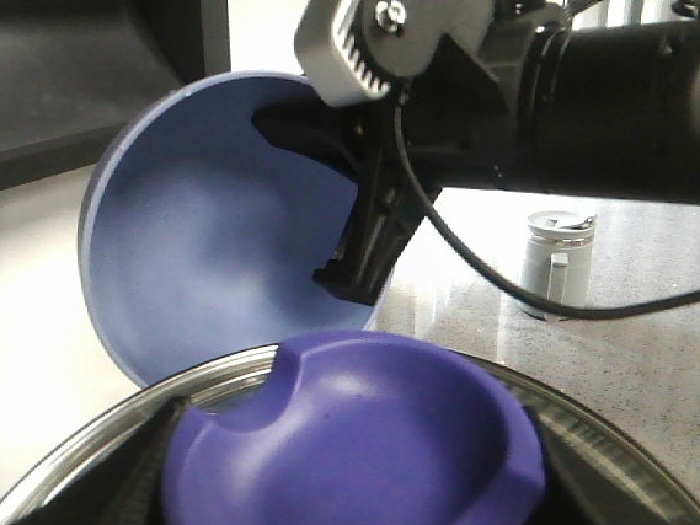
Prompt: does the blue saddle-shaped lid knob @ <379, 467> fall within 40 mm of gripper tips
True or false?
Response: true

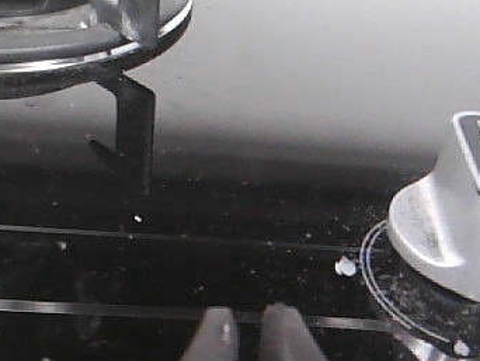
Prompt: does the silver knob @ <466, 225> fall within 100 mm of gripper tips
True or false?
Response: true

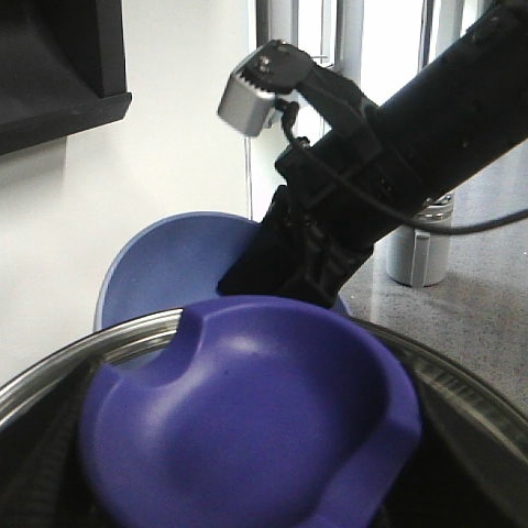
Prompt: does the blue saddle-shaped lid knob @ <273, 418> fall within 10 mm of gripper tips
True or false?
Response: false

